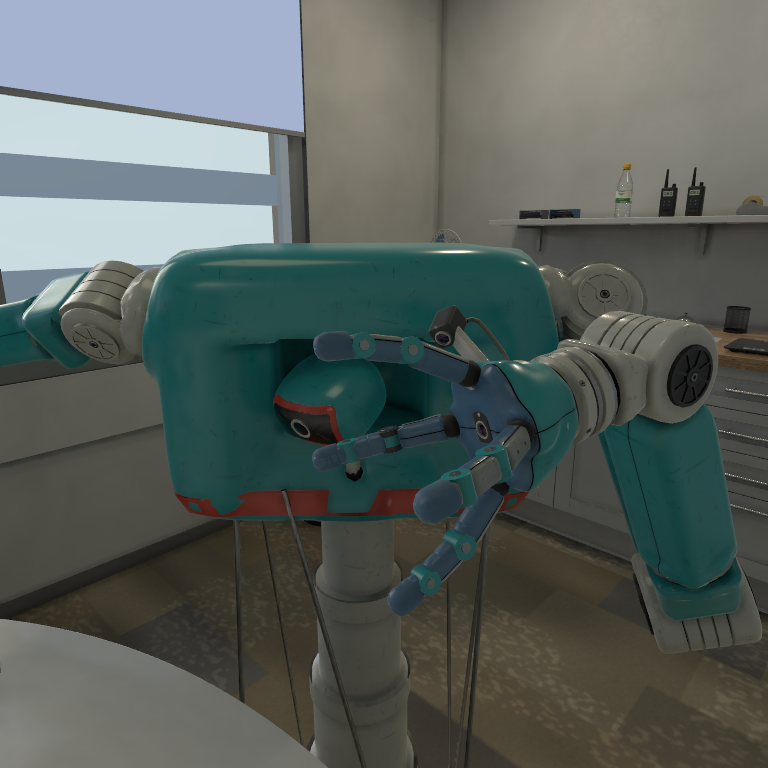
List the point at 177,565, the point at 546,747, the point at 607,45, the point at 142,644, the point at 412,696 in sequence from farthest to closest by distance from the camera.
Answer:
the point at 607,45, the point at 177,565, the point at 142,644, the point at 412,696, the point at 546,747

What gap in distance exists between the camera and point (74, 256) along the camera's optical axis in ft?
17.53

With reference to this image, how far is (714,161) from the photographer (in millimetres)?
2268

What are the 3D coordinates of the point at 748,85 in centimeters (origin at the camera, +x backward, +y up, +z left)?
(-214.6, 113.5, -138.6)

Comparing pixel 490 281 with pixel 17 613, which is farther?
pixel 17 613

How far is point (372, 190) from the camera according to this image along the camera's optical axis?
285.4cm

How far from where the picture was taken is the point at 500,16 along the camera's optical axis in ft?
9.09

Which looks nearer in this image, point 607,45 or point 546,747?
point 546,747

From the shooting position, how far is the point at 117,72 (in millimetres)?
1904

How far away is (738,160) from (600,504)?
1.46m

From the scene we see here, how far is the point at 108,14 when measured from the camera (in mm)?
1854

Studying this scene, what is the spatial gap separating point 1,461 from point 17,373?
0.30 meters

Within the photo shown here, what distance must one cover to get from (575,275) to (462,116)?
2.74 metres

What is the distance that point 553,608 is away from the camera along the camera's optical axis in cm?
200.8

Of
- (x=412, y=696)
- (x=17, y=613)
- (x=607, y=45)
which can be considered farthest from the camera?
(x=607, y=45)

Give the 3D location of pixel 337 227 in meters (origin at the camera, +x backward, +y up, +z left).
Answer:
(-2.732, 0.758, 0.225)

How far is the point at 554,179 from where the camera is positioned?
2738 millimetres

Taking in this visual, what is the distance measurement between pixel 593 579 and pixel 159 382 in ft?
6.69

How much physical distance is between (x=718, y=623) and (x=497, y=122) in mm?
2864

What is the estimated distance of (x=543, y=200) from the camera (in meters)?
2.80

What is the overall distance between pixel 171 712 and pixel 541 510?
7.415ft

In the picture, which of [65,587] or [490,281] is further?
[65,587]

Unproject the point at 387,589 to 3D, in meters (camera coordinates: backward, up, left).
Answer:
(-0.749, -0.273, -0.005)
